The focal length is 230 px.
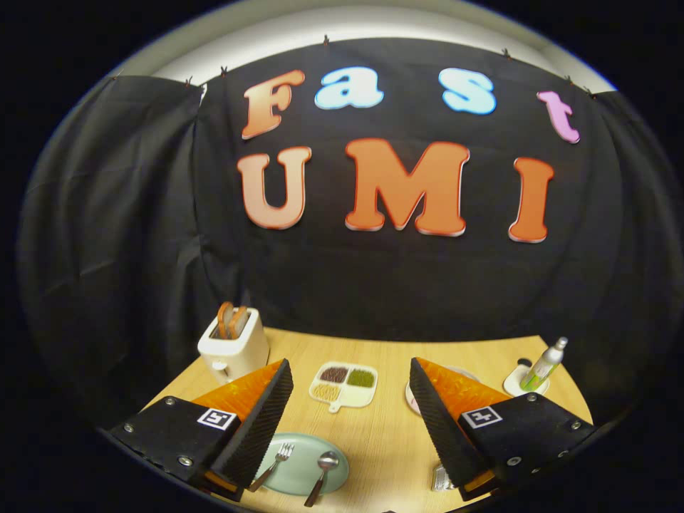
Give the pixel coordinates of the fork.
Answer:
(280, 456)

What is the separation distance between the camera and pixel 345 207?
2.201 feet

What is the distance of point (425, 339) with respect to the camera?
732mm

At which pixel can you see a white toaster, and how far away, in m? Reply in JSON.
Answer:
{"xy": [233, 348], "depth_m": 0.427}

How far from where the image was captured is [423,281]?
0.673 m

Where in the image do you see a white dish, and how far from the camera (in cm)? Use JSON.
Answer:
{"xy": [344, 385], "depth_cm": 49.9}

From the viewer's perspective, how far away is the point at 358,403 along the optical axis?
17.16 inches

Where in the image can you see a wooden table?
(390, 442)

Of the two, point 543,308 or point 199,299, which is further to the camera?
point 199,299

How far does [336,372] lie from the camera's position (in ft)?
1.810

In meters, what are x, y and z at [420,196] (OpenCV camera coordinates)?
(0.213, -0.193, 0.601)

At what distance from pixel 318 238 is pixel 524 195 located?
655mm

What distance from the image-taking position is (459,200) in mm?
571

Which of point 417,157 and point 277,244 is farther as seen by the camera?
point 277,244

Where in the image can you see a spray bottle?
(545,365)

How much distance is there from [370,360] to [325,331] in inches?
10.62

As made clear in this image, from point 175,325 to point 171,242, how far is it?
386 mm

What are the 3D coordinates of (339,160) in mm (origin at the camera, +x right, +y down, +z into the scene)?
(-10, -321, 628)

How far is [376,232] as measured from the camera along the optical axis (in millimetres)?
669

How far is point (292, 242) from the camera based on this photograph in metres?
0.757

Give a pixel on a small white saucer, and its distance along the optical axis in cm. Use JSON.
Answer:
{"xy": [514, 382], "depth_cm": 39.6}

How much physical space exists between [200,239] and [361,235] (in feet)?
2.081

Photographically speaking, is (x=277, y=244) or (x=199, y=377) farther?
(x=277, y=244)
